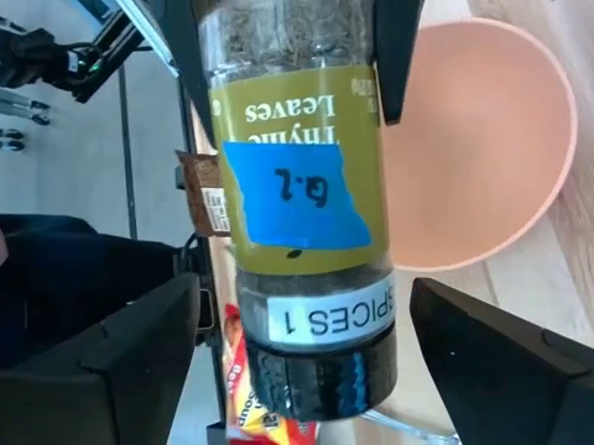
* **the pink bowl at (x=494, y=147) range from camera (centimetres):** 27.6
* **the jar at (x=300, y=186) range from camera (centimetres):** 9.0
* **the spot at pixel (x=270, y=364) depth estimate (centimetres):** 10.4
